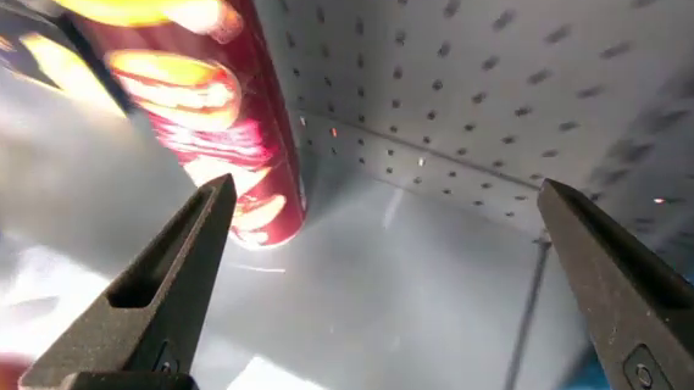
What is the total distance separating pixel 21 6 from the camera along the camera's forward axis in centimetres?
33.9

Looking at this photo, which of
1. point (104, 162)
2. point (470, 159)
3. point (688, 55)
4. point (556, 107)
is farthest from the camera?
point (104, 162)

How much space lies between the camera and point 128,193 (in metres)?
0.38

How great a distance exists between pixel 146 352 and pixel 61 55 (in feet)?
1.31

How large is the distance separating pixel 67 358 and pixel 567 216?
0.11m

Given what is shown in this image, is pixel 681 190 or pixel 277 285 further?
pixel 277 285

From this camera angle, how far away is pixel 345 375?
0.28 m

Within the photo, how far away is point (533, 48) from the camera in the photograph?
20.5cm

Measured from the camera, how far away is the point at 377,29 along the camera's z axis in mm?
241

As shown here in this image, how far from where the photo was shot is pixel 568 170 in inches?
10.27

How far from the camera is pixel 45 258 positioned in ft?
1.14

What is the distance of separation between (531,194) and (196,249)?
0.878ft

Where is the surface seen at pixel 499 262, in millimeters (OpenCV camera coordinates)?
(124, 55, 319)

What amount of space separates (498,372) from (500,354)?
13 millimetres

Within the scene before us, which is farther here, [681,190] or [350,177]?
[350,177]

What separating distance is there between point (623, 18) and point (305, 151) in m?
0.27

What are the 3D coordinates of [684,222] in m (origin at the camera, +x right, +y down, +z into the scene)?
(0.216, 0.018, 0.245)

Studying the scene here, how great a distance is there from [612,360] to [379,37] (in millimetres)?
212

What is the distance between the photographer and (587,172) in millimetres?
255

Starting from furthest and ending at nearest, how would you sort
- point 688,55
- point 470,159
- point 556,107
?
point 470,159
point 556,107
point 688,55

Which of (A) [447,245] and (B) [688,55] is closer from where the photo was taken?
(B) [688,55]

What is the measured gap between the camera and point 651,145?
0.22 m

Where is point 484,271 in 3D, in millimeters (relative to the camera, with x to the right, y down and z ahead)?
(111, 61, 316)
